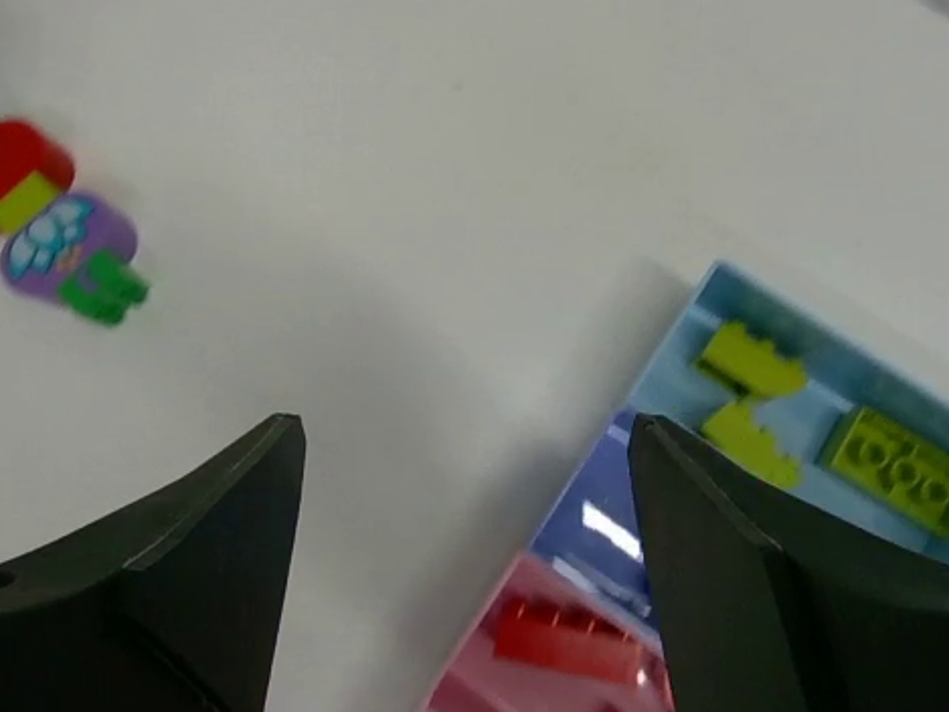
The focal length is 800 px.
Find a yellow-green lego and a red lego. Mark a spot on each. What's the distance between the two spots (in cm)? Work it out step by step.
Yellow-green lego: pixel (907, 472), depth ≈ 37.0 cm
Red lego: pixel (571, 642), depth ≈ 34.7 cm
Difference across the image ≈ 17.5 cm
Depth difference = 37.0 − 34.7 = 2.3 cm
Straight-line distance = √(difference across the image² + depth difference²) = √(17.5² + 2.3²) = 17.7 cm
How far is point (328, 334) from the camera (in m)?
0.417
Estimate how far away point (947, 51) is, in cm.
43.6
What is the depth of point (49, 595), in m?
0.069
